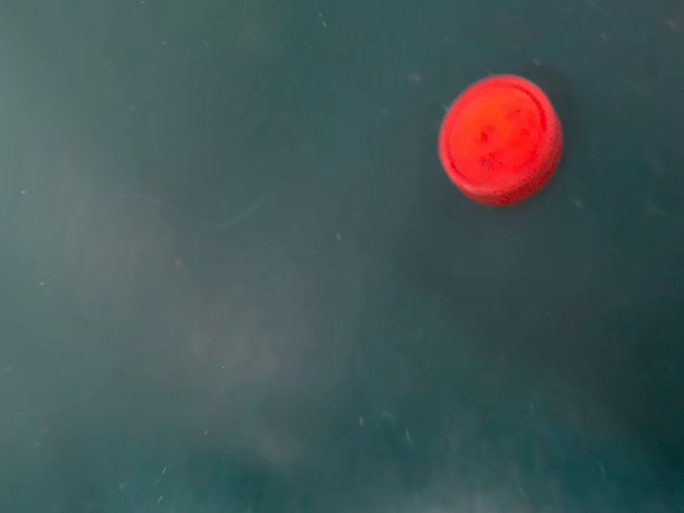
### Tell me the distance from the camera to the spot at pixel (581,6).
about 15.2 cm

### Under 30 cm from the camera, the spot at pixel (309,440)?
yes

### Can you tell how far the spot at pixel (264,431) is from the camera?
about 18.7 cm

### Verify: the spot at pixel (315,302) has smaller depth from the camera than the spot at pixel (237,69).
yes

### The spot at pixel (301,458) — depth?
about 17.7 cm

